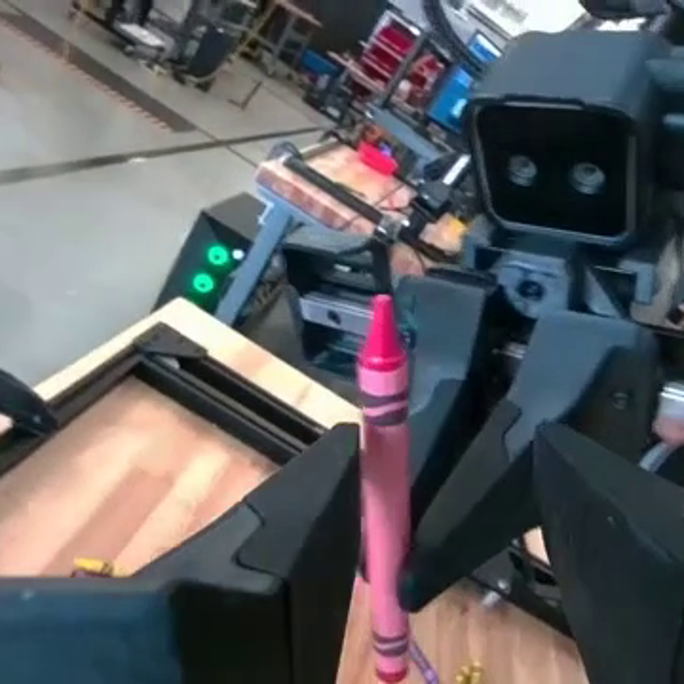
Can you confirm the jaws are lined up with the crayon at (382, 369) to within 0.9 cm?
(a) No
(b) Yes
(a)
